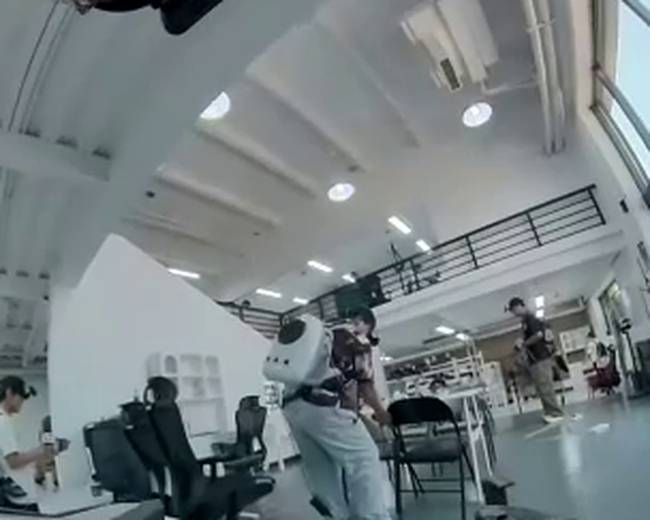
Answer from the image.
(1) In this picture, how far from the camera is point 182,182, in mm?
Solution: ~6144 millimetres
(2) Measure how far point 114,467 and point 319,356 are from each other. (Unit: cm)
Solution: ~188.3 centimetres
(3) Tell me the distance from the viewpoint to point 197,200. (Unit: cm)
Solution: ~668.8 centimetres
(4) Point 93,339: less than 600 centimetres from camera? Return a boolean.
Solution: true
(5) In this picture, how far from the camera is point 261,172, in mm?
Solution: ~6716 millimetres
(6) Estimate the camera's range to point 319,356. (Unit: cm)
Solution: ~163.9 centimetres
